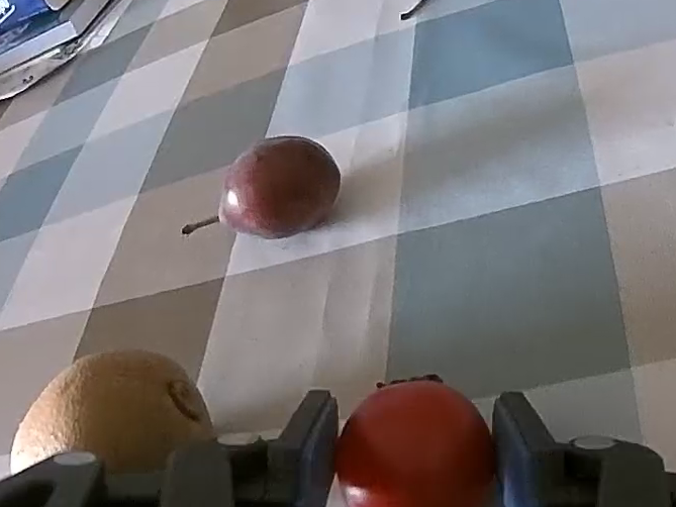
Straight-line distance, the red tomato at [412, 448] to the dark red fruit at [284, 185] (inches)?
~5.1 in
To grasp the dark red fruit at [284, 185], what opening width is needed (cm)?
~3.9 cm
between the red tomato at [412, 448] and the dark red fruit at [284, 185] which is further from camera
the dark red fruit
